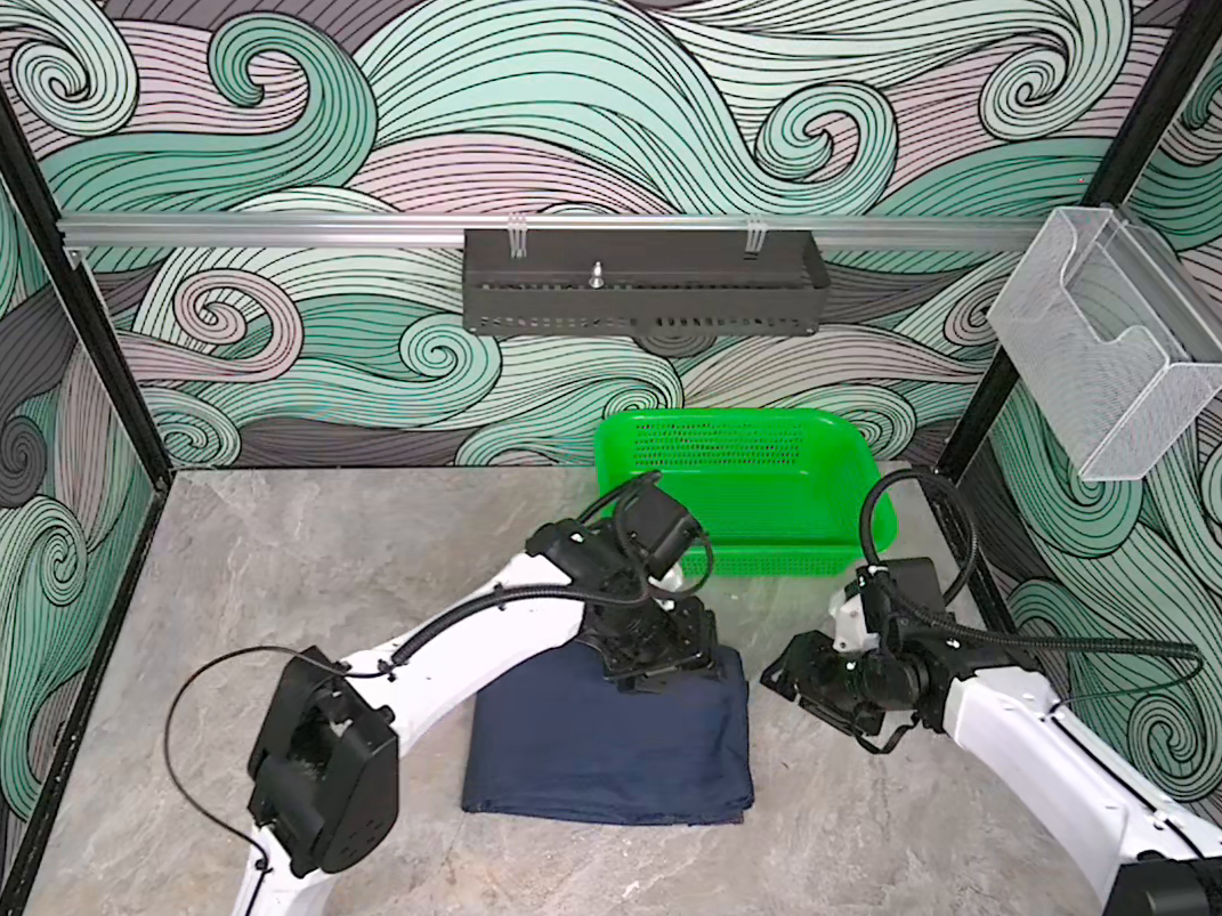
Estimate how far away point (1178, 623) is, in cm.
86.8
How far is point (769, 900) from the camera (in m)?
0.85
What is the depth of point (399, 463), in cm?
127.9
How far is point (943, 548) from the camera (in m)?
1.17
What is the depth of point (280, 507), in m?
1.21
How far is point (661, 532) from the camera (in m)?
0.69
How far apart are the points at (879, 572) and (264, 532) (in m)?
0.82
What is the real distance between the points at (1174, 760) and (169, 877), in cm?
105.2
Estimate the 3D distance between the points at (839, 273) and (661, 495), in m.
0.55
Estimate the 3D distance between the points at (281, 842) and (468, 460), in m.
0.80
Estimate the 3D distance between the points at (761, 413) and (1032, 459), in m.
0.36
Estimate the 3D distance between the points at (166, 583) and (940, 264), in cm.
108.9
